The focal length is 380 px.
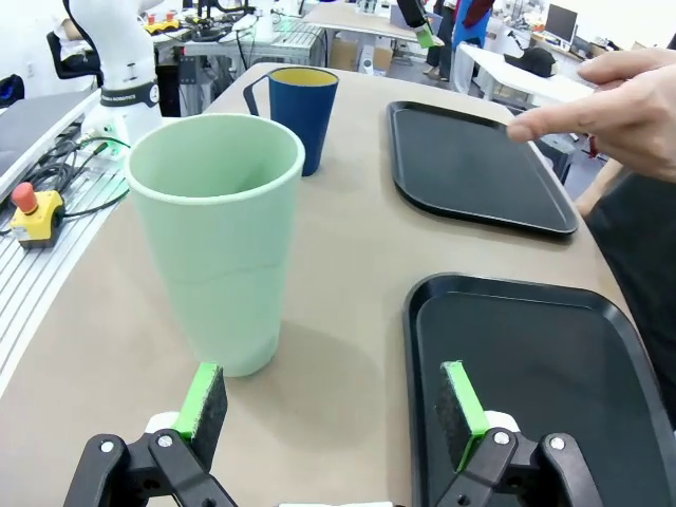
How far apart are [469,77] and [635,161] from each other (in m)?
3.797

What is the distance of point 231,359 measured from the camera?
23.7 centimetres

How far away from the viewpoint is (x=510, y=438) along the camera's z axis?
0.086 meters

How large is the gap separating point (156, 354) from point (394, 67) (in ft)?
14.148

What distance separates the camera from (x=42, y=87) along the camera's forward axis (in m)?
2.083

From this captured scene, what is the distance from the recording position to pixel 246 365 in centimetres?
24.9

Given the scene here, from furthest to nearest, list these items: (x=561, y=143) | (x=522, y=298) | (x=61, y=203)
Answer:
(x=561, y=143)
(x=61, y=203)
(x=522, y=298)

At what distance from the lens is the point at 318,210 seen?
405 mm

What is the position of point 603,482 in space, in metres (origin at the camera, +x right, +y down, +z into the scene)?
(0.206, 0.170, 0.209)

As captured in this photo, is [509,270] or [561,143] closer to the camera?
[509,270]

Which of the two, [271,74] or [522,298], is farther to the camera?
[271,74]

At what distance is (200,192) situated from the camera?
0.721ft

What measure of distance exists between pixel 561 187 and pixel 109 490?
655 mm

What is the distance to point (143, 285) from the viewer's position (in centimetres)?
30.2

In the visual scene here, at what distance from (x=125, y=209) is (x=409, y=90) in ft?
2.077

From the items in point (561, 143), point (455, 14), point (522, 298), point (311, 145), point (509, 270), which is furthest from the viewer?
point (455, 14)

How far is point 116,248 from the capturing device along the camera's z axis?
12.95 inches

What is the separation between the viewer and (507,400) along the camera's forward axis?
26.1 cm

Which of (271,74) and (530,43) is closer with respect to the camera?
(271,74)

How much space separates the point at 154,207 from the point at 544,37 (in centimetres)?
443.8

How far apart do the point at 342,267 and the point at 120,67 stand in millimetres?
586

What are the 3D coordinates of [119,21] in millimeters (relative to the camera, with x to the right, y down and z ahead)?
(-376, -414, 478)

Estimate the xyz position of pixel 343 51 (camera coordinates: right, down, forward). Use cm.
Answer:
(3.7, -179.9, 288.4)
